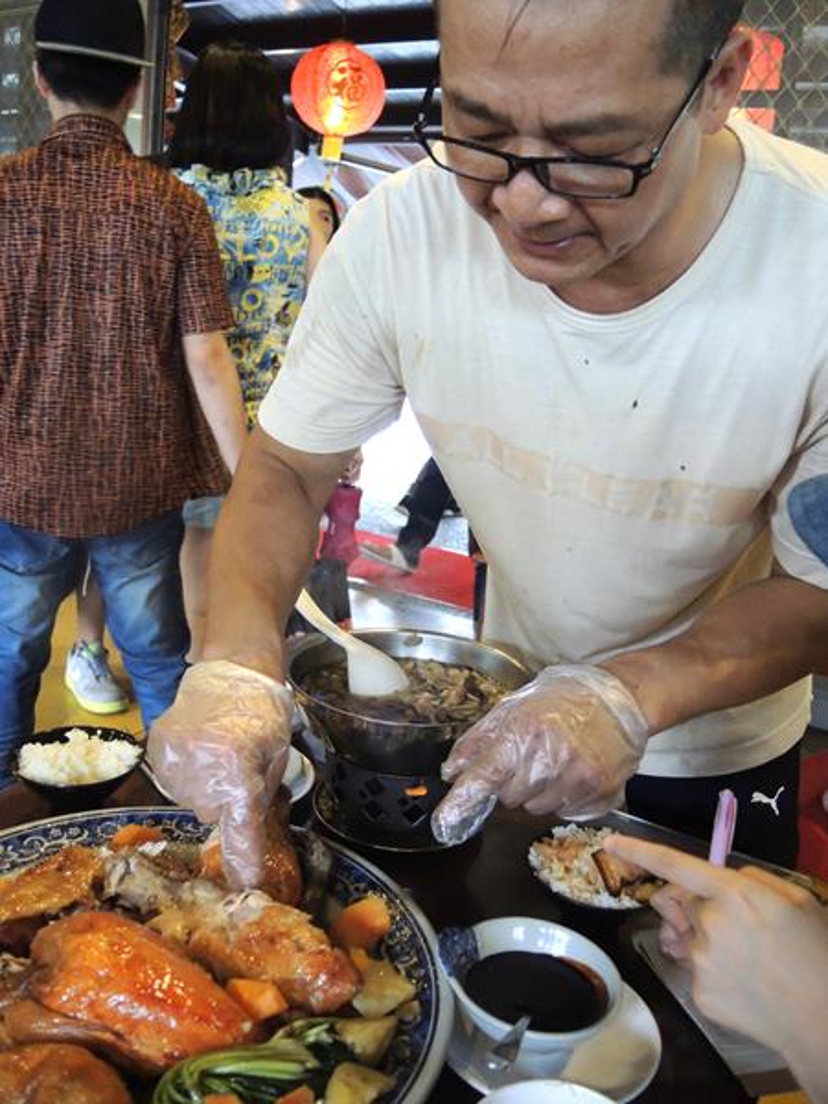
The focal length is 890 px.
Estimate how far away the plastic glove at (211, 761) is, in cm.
61.0
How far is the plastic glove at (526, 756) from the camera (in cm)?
61.0
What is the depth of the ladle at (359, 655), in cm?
85.7
